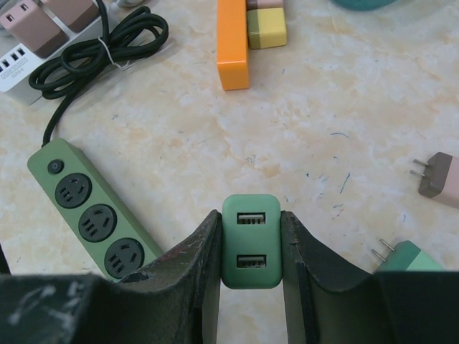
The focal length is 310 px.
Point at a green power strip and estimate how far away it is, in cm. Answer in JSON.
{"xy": [119, 244], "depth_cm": 28.1}
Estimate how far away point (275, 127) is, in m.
0.345
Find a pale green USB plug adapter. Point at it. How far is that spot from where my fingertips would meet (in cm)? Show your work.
Where the fingertips would meet: pixel (255, 217), depth ≈ 14.9 cm
Pale green USB plug adapter: pixel (252, 268), depth ≈ 12.9 cm
Forward = object depth - fingertip depth = 12.9 - 14.9 = -2.0 cm
Right of the fingertips ≈ -0.1 cm
Down from the fingertips ≈ 1.9 cm
Total distance = √(forward² + right² + down²) = √((-2.0)² + (-0.1)² + 1.9²) = 2.8 cm
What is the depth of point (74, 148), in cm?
33.1
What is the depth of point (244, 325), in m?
0.280
